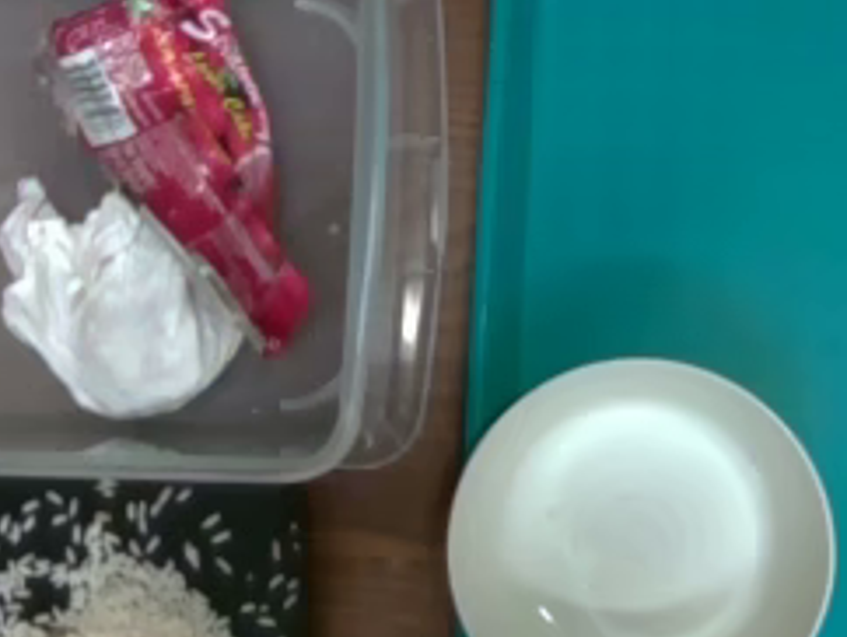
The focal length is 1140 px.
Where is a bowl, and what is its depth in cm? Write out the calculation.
Location: (645, 526)
Endpoints: (449, 551), (834, 551)
Size in pixels = 834 - 449 = 385 px
Actual size: about 12.6 cm
Depth = focal length * actual size / size in pixels = 1140 * 12.6 / 385 = 37.3 cm
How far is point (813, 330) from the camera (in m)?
0.399
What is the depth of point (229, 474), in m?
0.306
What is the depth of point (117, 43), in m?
0.386
